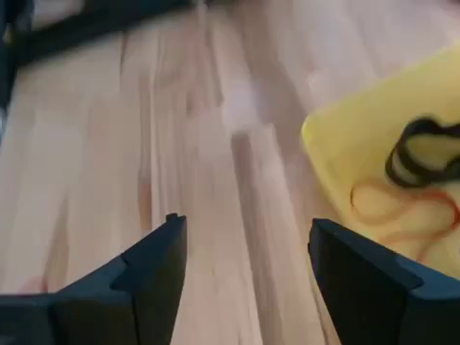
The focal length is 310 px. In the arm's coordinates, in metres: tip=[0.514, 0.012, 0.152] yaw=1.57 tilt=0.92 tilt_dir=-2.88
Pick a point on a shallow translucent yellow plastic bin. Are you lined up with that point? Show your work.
Shallow translucent yellow plastic bin: at (352, 130)
Going straight down, the gripper lands at: (303, 292)
Offset right in the image ≈ 0.055 m
Offset up in the image ≈ 0.110 m
Image right, in the arm's axes = (cos(yaw), sin(yaw)) = (cos(1.57), sin(1.57)) = (0.001, 1.000)
Image up, in the arm's axes = (-sin(yaw), cos(yaw)) = (-1.000, 0.001)
Move = offset right × image right + offset up × image up = 0.055 × (0.001, 1.000) + 0.110 × (-1.000, 0.001) = (-0.110, 0.055) m
New position = tip + move = (0.514, 0.012) + (-0.110, 0.055) = (0.404, 0.067) m
Distance to move = √((-0.110)² + 0.055²) = 0.123 m
Lined up (within 0.02 m)? 0.123 ≥ 0.02, so no
